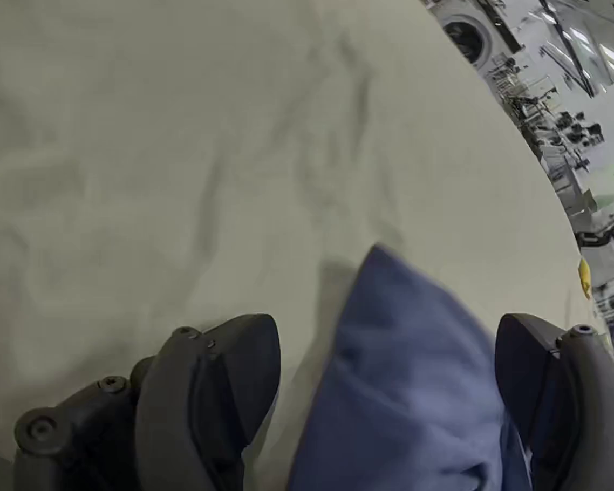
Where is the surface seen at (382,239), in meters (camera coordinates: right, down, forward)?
(0.047, -0.003, 0.188)

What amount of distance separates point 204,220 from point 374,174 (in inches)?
5.12

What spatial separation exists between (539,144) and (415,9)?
5.051 m

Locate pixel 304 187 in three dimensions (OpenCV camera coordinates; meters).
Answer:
(-0.002, -0.031, 0.162)

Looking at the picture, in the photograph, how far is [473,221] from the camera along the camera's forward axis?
0.294 m

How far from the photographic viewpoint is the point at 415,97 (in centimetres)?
31.2

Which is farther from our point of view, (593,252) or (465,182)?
(593,252)

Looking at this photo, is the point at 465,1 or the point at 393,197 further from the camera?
the point at 465,1

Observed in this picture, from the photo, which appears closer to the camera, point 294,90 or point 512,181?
point 294,90

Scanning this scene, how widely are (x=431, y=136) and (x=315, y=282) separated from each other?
0.243 meters

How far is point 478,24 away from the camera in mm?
1422

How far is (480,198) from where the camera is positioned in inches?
13.08

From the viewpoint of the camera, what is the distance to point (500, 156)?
0.500m

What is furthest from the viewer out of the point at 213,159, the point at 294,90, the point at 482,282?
the point at 482,282

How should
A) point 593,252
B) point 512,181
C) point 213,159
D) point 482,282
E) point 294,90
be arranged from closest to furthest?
1. point 213,159
2. point 294,90
3. point 482,282
4. point 512,181
5. point 593,252

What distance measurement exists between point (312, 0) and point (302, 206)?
0.761ft

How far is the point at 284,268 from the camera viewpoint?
140 mm

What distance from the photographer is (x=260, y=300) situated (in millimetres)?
129

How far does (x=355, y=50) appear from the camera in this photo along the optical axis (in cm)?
25.5

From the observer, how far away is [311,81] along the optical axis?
0.638ft

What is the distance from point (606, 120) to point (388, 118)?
8.119 metres

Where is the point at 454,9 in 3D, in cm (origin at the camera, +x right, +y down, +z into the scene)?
(89.8, -155.1, 141.6)

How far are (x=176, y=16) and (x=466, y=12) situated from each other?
2169 mm
